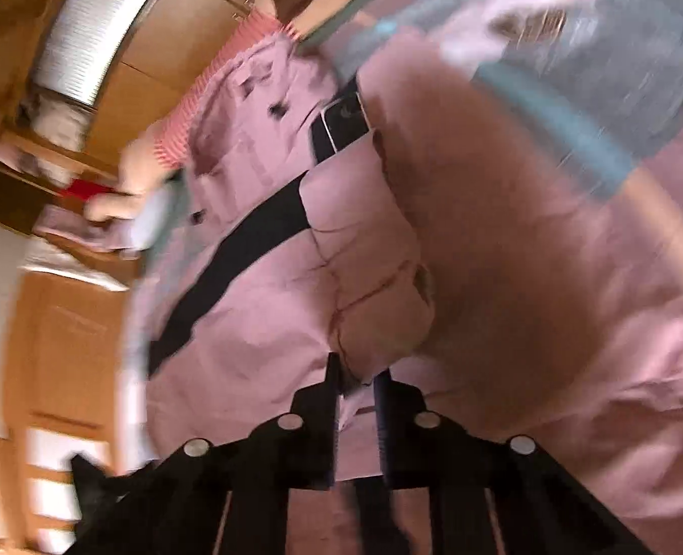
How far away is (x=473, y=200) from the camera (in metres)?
0.15

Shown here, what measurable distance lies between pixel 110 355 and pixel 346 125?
0.96m

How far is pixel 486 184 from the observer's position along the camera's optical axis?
0.491 feet

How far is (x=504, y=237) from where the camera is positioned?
14.0 cm

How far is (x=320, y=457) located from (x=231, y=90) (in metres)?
0.56

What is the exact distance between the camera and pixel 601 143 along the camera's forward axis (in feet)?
0.40

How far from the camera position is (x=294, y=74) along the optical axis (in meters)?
0.27

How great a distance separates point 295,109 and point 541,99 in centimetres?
21.9

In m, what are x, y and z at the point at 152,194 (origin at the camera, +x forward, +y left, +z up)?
(0.843, 0.612, 0.268)

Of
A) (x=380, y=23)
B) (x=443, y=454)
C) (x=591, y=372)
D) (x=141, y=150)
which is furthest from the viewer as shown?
(x=141, y=150)

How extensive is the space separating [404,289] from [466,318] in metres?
0.04

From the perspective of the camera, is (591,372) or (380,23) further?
(380,23)

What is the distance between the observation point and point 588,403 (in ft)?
0.32

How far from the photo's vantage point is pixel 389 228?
0.421 feet

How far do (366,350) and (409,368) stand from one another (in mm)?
39

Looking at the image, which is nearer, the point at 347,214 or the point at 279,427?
the point at 279,427

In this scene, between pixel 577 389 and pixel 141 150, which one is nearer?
pixel 577 389

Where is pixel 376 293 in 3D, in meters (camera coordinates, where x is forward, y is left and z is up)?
(0.119, -0.014, -0.006)

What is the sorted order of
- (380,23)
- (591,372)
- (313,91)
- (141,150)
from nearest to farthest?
(591,372) < (313,91) < (380,23) < (141,150)

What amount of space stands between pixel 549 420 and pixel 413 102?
0.622 feet

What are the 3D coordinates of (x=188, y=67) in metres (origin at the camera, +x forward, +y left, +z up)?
(0.827, 0.559, 0.750)

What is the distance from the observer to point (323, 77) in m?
0.30

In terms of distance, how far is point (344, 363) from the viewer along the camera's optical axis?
4.49 inches
